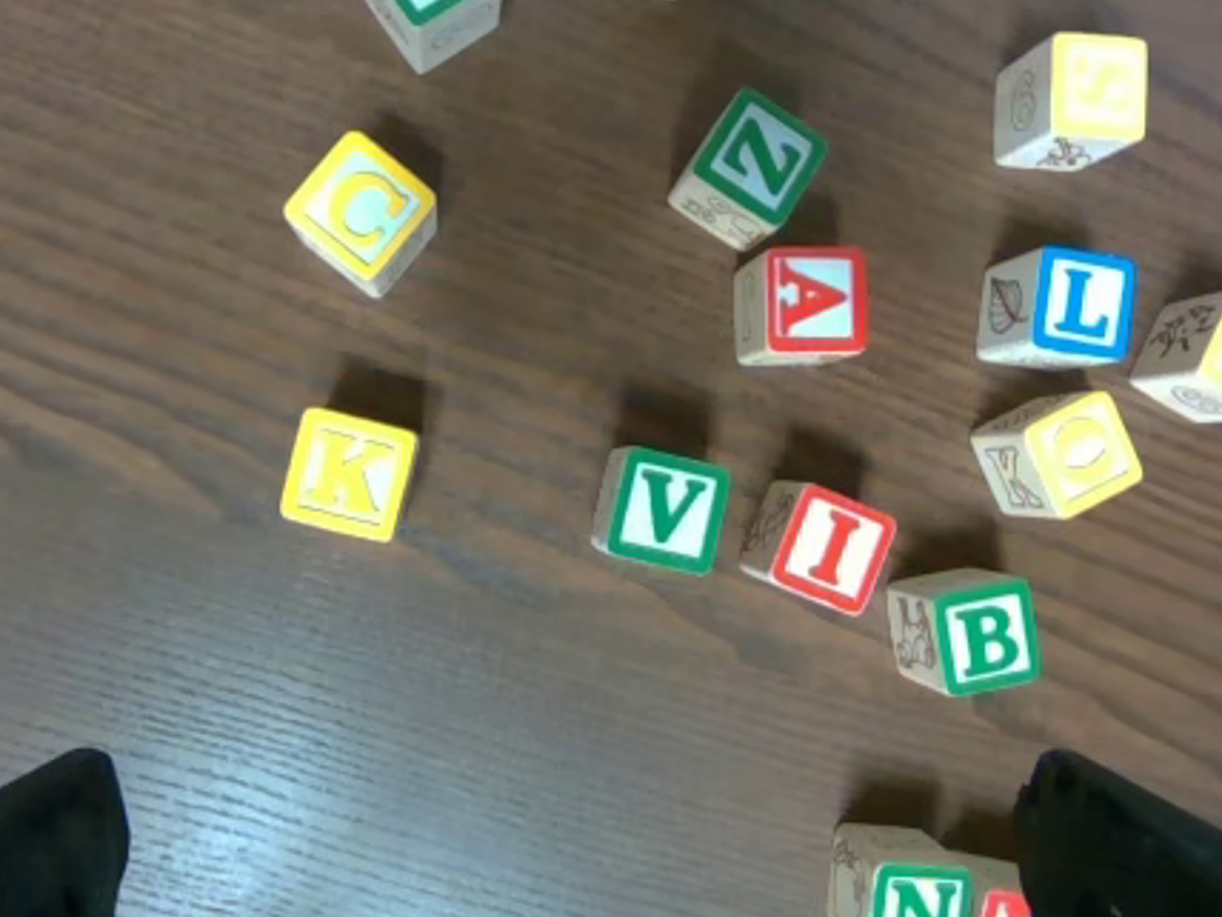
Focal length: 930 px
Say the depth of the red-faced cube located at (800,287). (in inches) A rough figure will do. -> Somewhere near 10 in.
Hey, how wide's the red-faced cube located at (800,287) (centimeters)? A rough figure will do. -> About 4 cm.
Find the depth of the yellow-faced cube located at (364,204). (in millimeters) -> Its depth is about 243 mm.
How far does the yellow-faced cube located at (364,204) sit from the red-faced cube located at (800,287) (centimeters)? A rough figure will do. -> They're about 12 cm apart.
